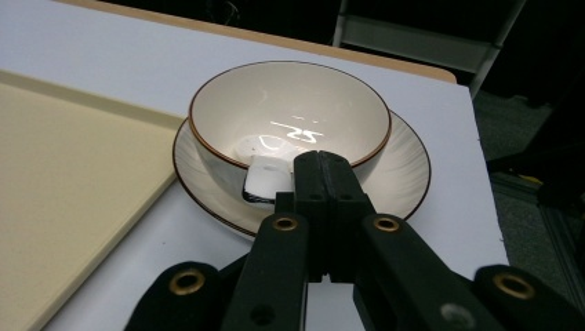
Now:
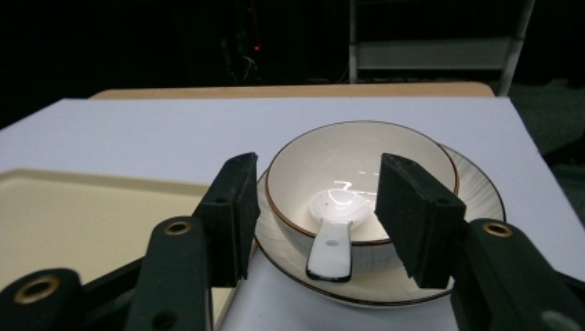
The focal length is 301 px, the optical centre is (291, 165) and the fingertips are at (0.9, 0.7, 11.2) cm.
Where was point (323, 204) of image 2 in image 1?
[249, 149]
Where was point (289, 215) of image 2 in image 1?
[215, 146]
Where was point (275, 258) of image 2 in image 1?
[191, 187]
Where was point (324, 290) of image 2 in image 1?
[237, 225]
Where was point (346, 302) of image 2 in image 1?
[251, 238]
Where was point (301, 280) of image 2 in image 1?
[215, 213]
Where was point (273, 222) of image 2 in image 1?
[196, 152]
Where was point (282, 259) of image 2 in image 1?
[198, 190]
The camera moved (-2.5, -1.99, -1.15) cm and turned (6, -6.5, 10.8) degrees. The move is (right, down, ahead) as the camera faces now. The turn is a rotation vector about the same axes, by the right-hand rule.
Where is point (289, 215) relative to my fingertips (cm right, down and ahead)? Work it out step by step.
Match in image 1: (215, 146)
Lens distortion: small
Without the rotation = (215, 146) rotated by (-6, 6.5, -10.8) degrees = (251, 189)
Shift in x = 251 − 289 = -38 px
Pixels from centre = 251 − 291 = -40 px
Depth = (focal length × move right − pixels from centre × move ahead) ÷ shift = (301 × (-2.5) − (-40) × (-1.15)) ÷ (-38) = (-752.5 − 46) ÷ (-38) = -798.5 ÷ (-38) = 21.0 cm
Right of the camera = (x − centre x) × depth ÷ focal length = (289 − 291) × 21.0 ÷ 301 = -0.1 cm
Down from the camera = (y − centre y) × depth ÷ focal length = (215 − 165) × 21.0 ÷ 301 = 3.5 cm
Offset = (right, down, depth) − fingertips = (-0.1, 3.5, 21.0) − (0.9, 0.7, 11.2) = (-1.0, 2.8, 9.8) cm
Is that point where the fingertips would close? no
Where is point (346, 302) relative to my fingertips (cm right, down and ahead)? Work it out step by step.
Match in image 1: (251, 238)
Lens distortion: small
Without the rotation = (251, 238) rotated by (-6, 6.5, -10.8) degrees = (302, 275)
Shift in x = 302 − 346 = -44 px
Pixels from centre = 302 − 291 = 11 px
Depth = (focal length × move right − pixels from centre × move ahead) ÷ shift = (301 × (-2.5) − 11 × (-1.15)) ÷ (-44) = (-752.5 − (-12.65)) ÷ (-44) = -739.85 ÷ (-44) = 16.8 cm
Right of the camera = (x − centre x) × depth ÷ focal length = (346 − 291) × 16.8 ÷ 301 = 3.1 cm
Down from the camera = (y − centre y) × depth ÷ focal length = (302 − 165) × 16.8 ÷ 301 = 7.6 cm
Offset = (right, down, depth) − fingertips = (3.1, 7.6, 16.8) − (0.9, 0.7, 11.2) = (2.2, 6.9, 5.6) cm
Is that point where the fingertips would close? no
